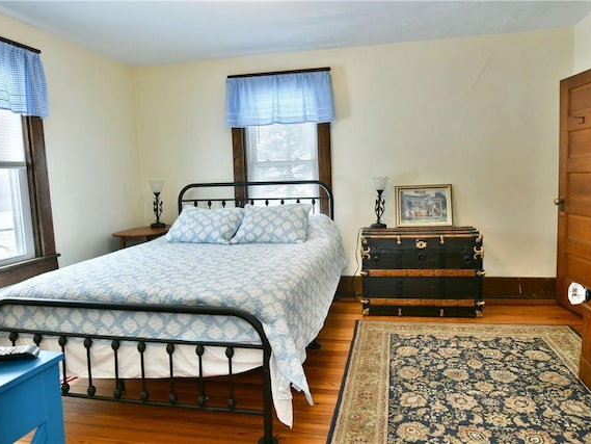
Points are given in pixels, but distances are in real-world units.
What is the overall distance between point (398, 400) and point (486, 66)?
9.74ft

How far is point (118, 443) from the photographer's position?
6.60 ft

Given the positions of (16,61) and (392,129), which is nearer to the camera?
(16,61)

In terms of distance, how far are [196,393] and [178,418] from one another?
256 mm

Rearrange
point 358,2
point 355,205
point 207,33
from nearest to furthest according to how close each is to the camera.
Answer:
point 358,2
point 207,33
point 355,205

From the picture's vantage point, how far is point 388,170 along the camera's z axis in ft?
13.1

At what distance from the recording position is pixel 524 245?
12.6 ft

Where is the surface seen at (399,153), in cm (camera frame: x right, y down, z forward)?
(96, -64, 397)

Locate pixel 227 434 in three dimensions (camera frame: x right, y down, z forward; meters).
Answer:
(-0.32, 1.02, 2.06)

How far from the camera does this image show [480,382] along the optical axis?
2415mm

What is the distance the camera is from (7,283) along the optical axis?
9.77 ft

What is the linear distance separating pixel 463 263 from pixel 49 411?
10.0ft

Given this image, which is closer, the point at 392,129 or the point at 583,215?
the point at 583,215

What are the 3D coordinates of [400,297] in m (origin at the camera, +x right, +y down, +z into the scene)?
(0.88, 0.64, 3.58)

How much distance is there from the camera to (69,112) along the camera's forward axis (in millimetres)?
3572

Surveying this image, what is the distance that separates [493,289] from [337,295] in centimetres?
145

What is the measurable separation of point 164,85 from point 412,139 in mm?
2530

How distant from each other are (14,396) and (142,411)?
1.34 meters

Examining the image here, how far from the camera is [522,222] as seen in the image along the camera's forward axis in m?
3.81

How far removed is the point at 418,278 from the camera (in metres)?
3.54

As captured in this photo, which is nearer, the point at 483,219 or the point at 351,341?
the point at 351,341

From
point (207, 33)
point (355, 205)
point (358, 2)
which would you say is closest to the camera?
point (358, 2)

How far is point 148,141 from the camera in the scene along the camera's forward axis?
14.7 ft
